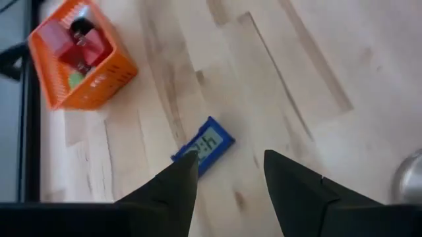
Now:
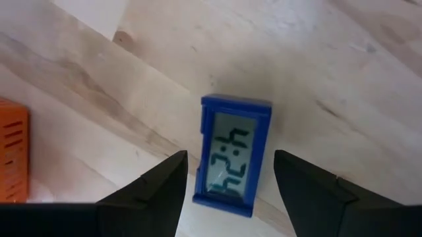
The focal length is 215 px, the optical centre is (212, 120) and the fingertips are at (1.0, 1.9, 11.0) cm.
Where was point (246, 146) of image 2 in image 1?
[211, 149]
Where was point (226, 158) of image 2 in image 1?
[199, 148]
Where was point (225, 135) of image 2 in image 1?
[206, 138]
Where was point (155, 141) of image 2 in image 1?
[176, 123]
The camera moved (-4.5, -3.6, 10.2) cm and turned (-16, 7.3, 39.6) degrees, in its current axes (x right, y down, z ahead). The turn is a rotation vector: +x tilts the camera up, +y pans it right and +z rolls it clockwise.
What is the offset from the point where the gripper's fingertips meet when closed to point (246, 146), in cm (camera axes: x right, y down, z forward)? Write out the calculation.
In image 1: (211, 149)
Lens distortion: small
With the camera's turn undone = (211, 149) rotated by (16, -7.3, -39.6) degrees = (184, 96)
Shift in x = 184 − 246 = -62 px
Pixels from centre = 184 − 212 = -28 px
Depth = (focal length × move right − pixels from centre × move ahead) / shift = (215 × (-4.5) − (-28) × 10.2) / (-62) = (-967.5 − (-285.6)) / (-62) = -681.9 / (-62) = 11.0 cm
Right of the camera = (x − centre x) × depth / focal length = (246 − 212) × 11.0 / 215 = 1.7 cm
Down from the camera = (y − centre y) × depth / focal length = (146 − 120) × 11.0 / 215 = 1.3 cm
From the fingertips = (right, down, depth) − fingertips = (1.7, 1.3, 11.0) − (1.0, 1.9, 11.0) = (0.7, -0.6, 0.0) cm
Between the fingers? yes
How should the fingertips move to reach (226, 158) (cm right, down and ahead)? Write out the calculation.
In image 1: (199, 148)
Lens distortion: small
With the camera's turn undone = (199, 148) rotated by (16, -7.3, -39.6) degrees = (174, 103)
Shift in y = 103 − 158 = -55 px
Pixels from centre = 103 − 120 = -17 px
Depth = (focal length × move down − pixels from centre × move ahead) / shift = (215 × (-3.6) − (-17) × 10.2) / (-55) = (-774 − (-173.4)) / (-55) = -600.6 / (-55) = 10.9 cm
Right of the camera = (x − centre x) × depth / focal length = (226 − 212) × 10.9 / 215 = 0.7 cm
Down from the camera = (y − centre y) × depth / focal length = (158 − 120) × 10.9 / 215 = 1.9 cm
From the fingertips = (right, down, depth) − fingertips = (0.7, 1.9, 10.9) − (1.0, 1.9, 11.0) = (-0.3, 0.0, -0.1) cm
Between the fingers? yes
